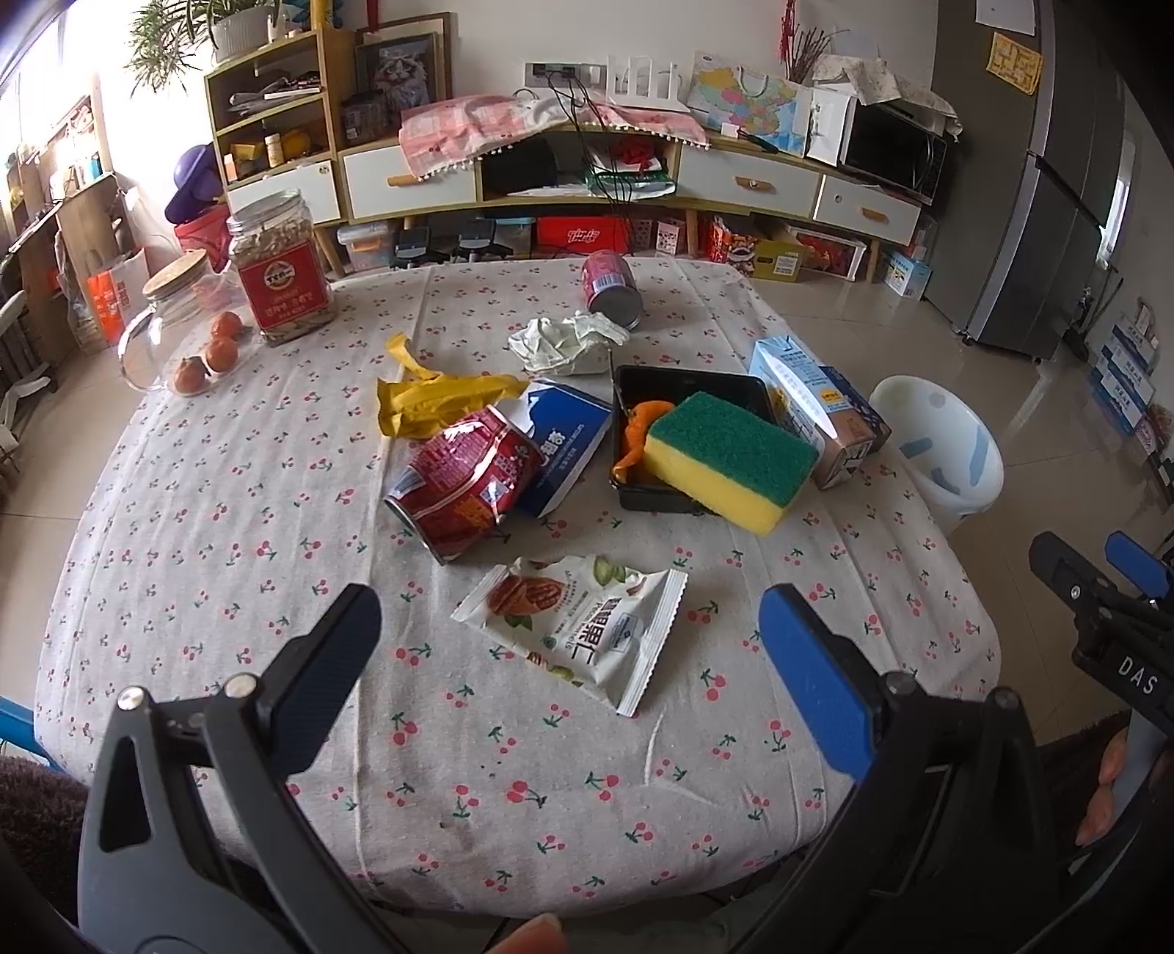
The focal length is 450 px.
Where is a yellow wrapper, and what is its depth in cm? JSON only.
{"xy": [422, 405], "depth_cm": 31.3}
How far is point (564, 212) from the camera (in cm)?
118.3
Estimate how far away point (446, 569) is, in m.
0.247
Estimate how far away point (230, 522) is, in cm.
25.3
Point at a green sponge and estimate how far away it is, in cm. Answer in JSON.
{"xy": [739, 465], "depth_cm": 21.7}
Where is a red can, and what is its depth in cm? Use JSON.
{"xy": [467, 475], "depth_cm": 24.7}
